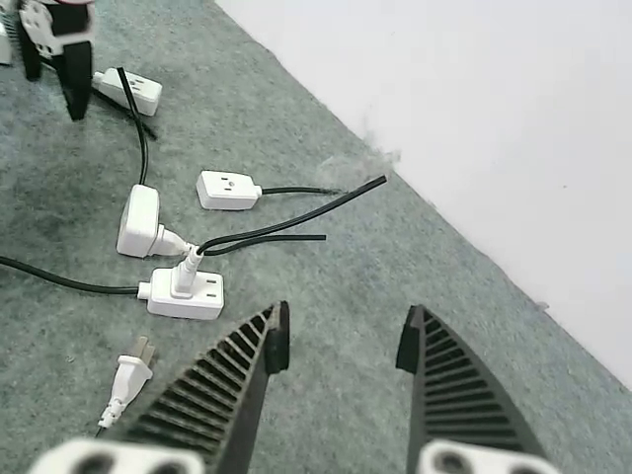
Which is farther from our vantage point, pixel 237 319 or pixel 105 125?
pixel 105 125

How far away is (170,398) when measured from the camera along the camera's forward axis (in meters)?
0.09

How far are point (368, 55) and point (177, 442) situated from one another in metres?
0.55

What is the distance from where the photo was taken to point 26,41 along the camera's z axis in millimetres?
332

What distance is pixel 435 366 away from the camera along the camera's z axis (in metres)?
0.10

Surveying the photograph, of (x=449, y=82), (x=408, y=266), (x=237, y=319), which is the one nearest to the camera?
(x=237, y=319)

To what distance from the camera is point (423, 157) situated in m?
0.58

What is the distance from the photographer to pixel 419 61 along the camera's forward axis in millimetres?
531

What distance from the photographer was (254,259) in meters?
0.38

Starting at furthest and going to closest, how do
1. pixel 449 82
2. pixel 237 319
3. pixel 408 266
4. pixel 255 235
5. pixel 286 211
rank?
pixel 449 82, pixel 408 266, pixel 286 211, pixel 255 235, pixel 237 319

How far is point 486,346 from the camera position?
46.2 cm

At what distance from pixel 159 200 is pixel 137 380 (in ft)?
0.52

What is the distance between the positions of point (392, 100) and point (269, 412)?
413 mm

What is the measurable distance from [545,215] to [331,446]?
0.38 m

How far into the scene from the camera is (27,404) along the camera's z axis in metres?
0.24

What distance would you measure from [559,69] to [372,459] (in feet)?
1.37

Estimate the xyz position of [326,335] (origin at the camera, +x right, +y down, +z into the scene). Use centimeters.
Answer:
(0.1, 8.1, 36.6)

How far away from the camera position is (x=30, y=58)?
13.53 inches

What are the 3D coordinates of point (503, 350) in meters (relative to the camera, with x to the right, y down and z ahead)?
(0.188, 0.119, 0.472)

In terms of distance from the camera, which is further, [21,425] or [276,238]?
[276,238]

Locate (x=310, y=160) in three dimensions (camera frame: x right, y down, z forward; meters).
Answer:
(-0.017, -0.089, 0.514)

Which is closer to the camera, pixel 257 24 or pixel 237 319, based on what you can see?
pixel 237 319

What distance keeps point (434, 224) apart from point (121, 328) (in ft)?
1.28
